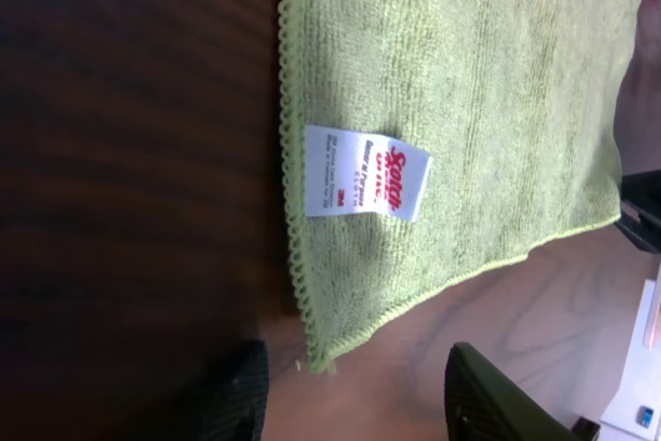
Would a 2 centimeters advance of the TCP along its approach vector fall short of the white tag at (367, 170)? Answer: Yes
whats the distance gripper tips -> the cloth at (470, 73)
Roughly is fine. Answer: Close to 4 inches.
